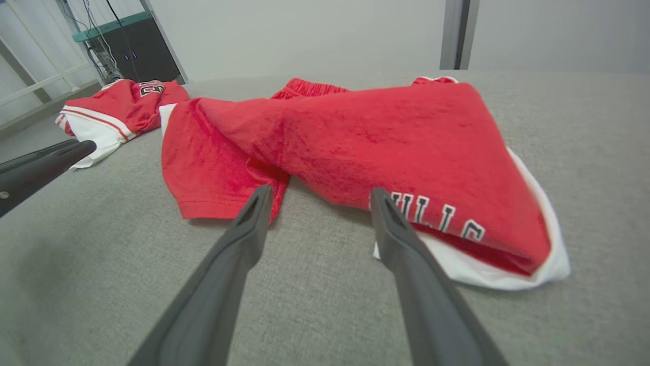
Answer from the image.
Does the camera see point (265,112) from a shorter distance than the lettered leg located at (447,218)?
No
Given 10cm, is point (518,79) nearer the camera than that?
No
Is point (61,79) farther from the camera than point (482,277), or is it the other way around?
Point (61,79)
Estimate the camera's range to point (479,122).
Around 13.5cm
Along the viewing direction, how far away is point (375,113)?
Around 15.2cm
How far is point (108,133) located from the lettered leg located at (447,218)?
Around 46.4cm
